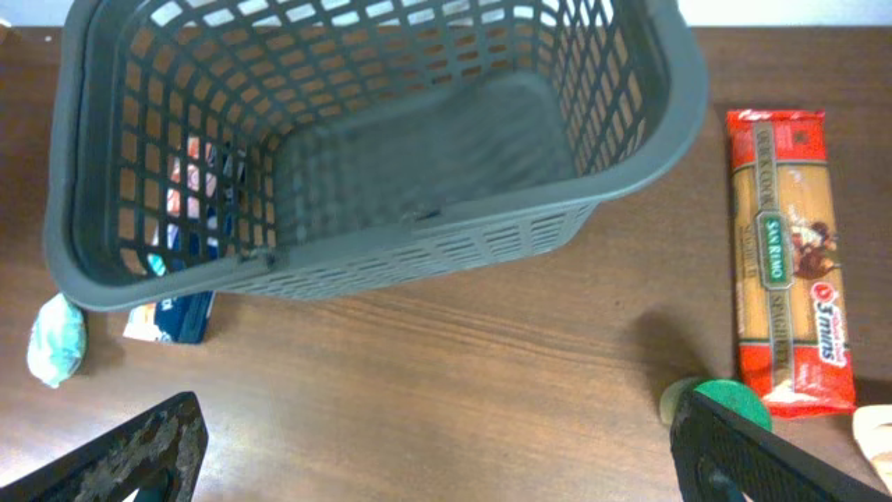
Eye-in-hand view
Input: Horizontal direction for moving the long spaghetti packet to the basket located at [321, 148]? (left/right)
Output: Left
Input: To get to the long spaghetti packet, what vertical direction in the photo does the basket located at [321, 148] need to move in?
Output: Down
